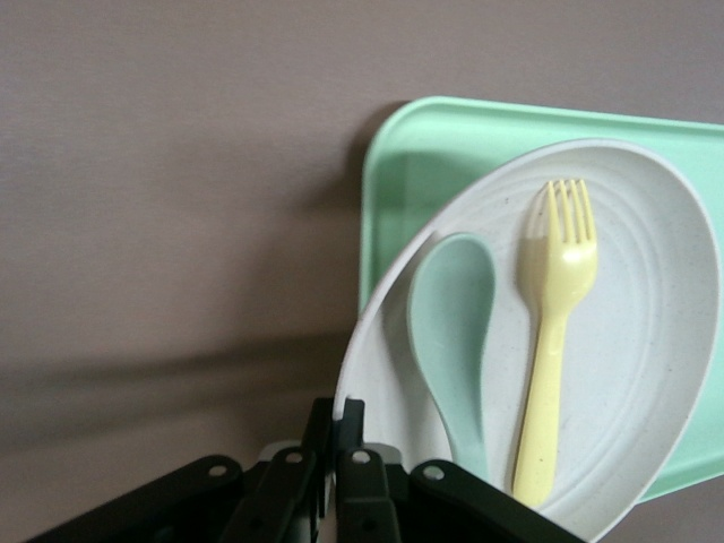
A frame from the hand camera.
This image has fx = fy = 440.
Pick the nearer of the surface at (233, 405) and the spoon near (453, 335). The spoon near (453, 335)
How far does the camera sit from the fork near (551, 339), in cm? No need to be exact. 20 cm
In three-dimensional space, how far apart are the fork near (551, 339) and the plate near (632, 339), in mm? 56 mm
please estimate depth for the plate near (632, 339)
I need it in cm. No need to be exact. 23 cm
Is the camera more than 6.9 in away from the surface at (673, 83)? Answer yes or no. Yes
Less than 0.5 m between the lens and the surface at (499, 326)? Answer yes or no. Yes
